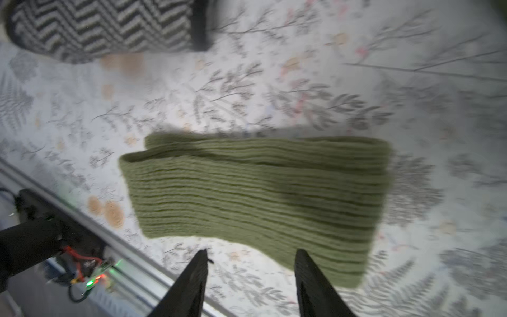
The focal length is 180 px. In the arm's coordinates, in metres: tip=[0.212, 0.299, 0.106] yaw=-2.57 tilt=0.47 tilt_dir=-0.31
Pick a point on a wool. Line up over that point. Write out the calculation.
Wool: pixel (278, 196)
Spot straight below the gripper: (273, 213)
Offset right in the image ≈ 0.004 m
Offset up in the image ≈ 0.014 m
Image right, in the arm's axes = (cos(yaw), sin(yaw)) = (cos(-2.57), sin(-2.57)) = (-0.841, -0.541)
Image up, in the arm's axes = (-sin(yaw), cos(yaw)) = (0.541, -0.841)
Move = offset right × image right + offset up × image up = 0.004 × (-0.841, -0.541) + 0.014 × (0.541, -0.841) = (0.004, -0.014) m
New position = tip + move = (0.212, 0.299) + (0.004, -0.014) = (0.216, 0.285) m
Length of the move = √(0.004² + (-0.014)²) = 0.015 m
Lined up before the move (within 0.02 m)? 0.015 < 0.02, so yes
